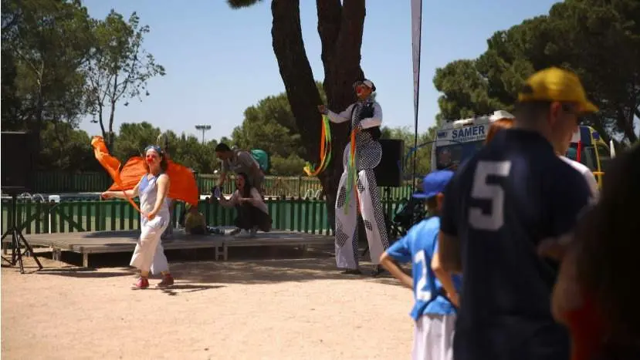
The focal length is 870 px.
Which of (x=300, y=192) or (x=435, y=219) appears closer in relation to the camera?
(x=435, y=219)

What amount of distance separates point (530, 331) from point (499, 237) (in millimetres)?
267

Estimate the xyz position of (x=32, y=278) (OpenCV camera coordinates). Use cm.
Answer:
(-350, 120, 1052)

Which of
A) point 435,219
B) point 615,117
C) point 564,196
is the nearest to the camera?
point 564,196

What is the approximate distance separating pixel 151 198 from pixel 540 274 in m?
7.76

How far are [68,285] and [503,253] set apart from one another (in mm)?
8377

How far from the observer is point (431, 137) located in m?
64.5

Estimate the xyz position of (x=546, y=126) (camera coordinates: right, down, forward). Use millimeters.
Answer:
(660, -157, 2516)

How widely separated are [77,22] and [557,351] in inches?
1829

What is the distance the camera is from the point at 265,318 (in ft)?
25.8

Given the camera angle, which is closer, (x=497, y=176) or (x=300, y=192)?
(x=497, y=176)

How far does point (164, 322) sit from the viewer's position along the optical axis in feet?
25.0

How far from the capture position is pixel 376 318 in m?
8.02

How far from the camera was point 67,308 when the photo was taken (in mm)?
8367

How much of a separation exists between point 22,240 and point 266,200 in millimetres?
5739

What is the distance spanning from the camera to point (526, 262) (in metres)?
2.33

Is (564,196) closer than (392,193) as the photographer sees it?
Yes

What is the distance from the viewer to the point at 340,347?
670 cm

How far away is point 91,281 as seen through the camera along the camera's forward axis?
1035cm

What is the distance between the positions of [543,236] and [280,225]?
15043mm

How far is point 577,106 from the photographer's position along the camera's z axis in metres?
2.55

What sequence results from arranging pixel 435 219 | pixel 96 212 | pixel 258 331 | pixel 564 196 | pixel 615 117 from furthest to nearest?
pixel 615 117 > pixel 96 212 > pixel 258 331 > pixel 435 219 > pixel 564 196

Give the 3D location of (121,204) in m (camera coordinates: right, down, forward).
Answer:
(-3.60, 0.45, 15.72)
